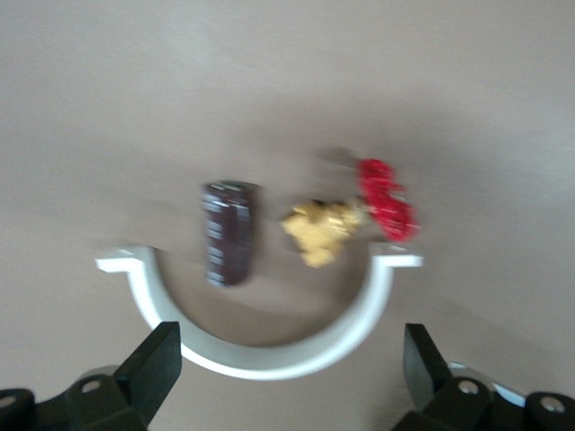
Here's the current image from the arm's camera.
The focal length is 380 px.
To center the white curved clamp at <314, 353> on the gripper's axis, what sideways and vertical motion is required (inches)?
0.4 inches to the right, 2.0 inches down
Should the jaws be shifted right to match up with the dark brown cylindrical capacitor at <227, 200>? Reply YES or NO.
NO
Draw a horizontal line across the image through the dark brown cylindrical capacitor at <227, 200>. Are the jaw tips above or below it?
below
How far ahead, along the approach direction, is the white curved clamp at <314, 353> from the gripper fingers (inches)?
3.6 inches
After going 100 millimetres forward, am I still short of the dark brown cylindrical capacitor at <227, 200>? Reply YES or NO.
NO
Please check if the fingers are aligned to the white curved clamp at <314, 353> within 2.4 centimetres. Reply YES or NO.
NO
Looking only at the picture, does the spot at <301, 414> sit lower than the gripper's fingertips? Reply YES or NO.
YES
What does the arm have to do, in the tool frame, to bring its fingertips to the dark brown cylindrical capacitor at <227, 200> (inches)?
1.6 inches to the left, 2.2 inches up, 2.4 inches forward
